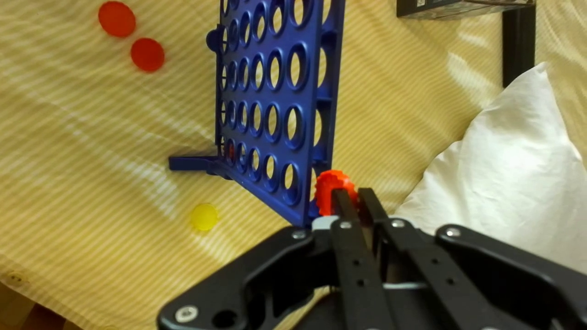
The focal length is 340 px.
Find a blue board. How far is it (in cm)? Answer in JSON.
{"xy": [259, 100], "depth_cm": 24.3}
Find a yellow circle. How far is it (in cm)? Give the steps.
Position in the image: (204, 213)
Endpoints: (191, 217), (218, 217)
Span in pixels = 218 − 191 = 27 px
True span ≈ 3.1 cm
Distance = focal length × true span ÷ span in pixels = 340 × 3.1 ÷ 27 = 39.0 cm
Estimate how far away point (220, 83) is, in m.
0.338
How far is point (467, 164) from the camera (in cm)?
48.2
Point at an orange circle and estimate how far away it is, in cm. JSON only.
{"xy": [117, 19], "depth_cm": 32.7}
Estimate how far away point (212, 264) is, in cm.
41.1
